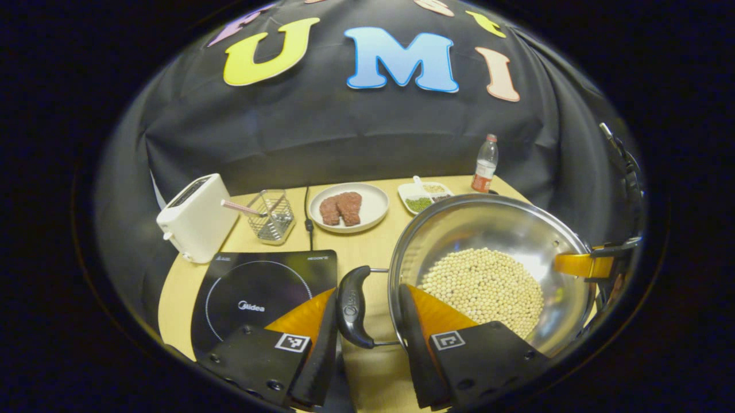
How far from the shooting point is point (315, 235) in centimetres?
41.8

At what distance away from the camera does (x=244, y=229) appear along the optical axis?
1.467ft

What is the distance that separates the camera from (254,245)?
1.285 ft

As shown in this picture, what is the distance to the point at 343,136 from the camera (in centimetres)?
55.0

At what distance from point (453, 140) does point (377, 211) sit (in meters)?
0.41

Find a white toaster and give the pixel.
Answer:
[195,218]

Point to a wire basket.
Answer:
(273, 215)

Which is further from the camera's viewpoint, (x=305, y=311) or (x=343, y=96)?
(x=343, y=96)

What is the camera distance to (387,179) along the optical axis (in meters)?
0.65

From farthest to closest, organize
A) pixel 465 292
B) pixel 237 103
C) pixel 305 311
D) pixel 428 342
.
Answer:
pixel 237 103 > pixel 465 292 > pixel 305 311 > pixel 428 342

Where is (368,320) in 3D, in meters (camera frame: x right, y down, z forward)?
(0.001, 0.194, 0.234)

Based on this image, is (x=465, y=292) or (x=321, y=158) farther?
(x=321, y=158)

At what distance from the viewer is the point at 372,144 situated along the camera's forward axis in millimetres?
575

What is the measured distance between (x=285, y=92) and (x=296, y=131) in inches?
6.36

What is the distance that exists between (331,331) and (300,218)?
0.43 metres

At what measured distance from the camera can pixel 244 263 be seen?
27.7cm

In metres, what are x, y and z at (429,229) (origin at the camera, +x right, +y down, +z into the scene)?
(0.072, 0.027, 0.206)

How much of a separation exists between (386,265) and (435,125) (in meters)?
0.53

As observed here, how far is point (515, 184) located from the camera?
66.9cm

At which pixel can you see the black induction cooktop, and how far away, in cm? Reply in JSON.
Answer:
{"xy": [258, 287], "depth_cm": 23.4}

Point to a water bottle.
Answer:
(485, 163)

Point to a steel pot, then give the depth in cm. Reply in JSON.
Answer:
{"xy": [488, 227], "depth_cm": 22.7}
